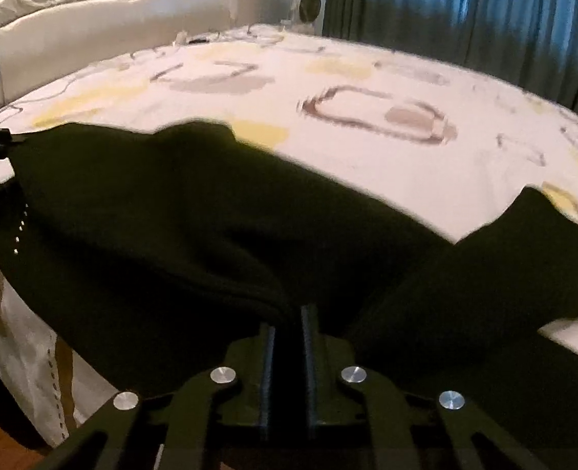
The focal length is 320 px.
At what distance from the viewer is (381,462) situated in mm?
48

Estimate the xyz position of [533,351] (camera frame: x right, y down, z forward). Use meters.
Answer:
(0.179, 0.086, 0.167)

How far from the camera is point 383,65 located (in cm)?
91.3

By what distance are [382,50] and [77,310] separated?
1.54 m

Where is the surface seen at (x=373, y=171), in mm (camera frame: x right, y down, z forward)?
(96, -72, 344)

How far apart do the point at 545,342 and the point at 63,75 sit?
4.013 feet

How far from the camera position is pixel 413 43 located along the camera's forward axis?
7.759ft

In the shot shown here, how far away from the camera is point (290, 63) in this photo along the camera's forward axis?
786 millimetres

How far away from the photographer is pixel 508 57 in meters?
2.02

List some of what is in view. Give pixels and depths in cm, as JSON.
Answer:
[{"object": "padded cream headboard", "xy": [95, 6], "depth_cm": 72.3}, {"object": "bed", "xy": [371, 78], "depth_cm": 71.6}]

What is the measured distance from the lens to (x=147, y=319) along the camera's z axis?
17.8cm

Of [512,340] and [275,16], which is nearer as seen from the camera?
[512,340]

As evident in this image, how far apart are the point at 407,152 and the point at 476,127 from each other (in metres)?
0.27

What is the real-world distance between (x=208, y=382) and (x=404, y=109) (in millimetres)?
596

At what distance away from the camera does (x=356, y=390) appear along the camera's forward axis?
7.2 centimetres

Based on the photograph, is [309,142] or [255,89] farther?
[255,89]

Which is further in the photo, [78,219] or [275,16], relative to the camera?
[275,16]

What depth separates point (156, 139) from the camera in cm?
26.6
